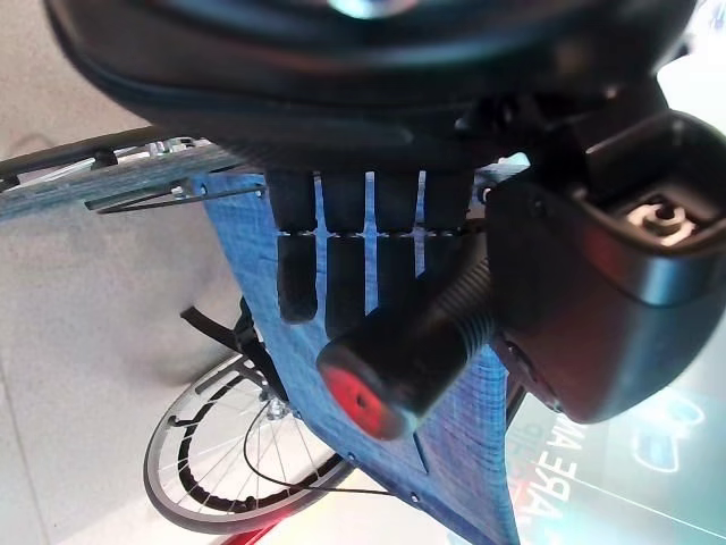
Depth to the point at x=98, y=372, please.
72.5 centimeters
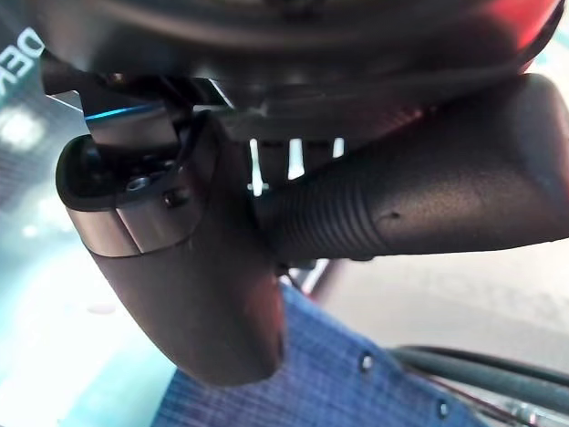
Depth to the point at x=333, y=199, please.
7.3 centimeters
